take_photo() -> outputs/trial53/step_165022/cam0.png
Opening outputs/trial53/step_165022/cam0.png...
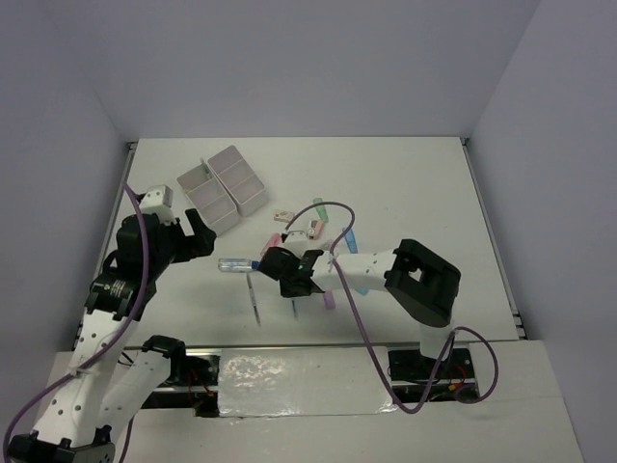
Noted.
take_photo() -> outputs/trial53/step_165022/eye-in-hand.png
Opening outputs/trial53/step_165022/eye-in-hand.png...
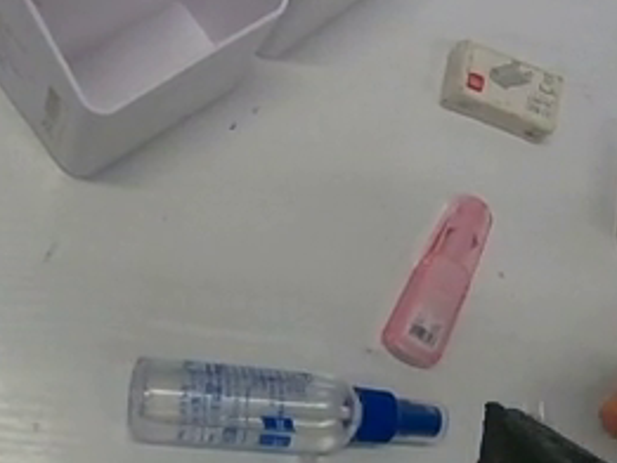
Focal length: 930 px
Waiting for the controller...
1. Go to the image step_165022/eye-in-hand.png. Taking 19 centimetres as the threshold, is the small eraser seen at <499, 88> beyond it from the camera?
Yes
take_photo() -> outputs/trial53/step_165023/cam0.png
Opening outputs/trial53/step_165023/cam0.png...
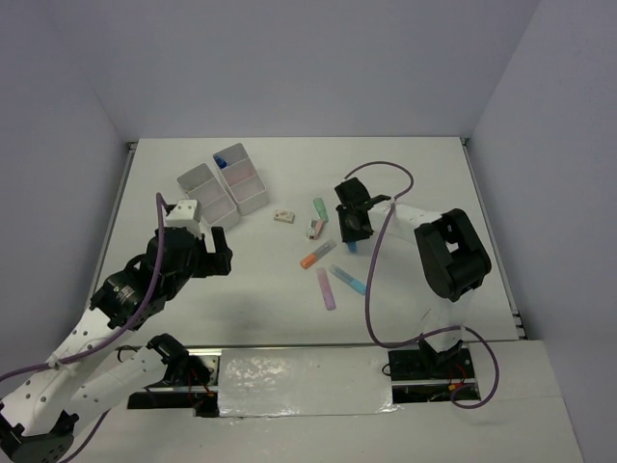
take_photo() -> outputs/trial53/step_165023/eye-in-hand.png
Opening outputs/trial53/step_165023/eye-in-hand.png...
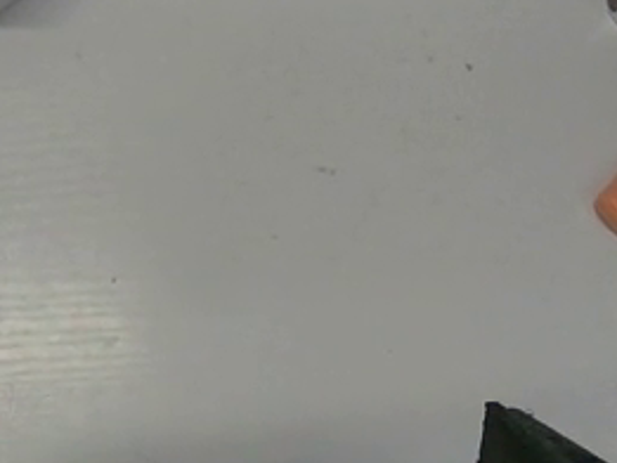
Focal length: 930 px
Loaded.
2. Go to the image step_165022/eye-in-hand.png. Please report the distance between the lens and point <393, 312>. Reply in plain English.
Roughly 40.8 centimetres from the viewpoint.
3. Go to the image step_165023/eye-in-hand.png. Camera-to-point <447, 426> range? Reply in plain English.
That's 36.6 centimetres.
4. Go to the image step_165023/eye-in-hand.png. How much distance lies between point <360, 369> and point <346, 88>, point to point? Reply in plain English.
Around 11.3 centimetres, point to point.
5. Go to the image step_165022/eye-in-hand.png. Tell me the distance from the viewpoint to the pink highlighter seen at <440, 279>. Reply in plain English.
Depth: 41.4 centimetres.
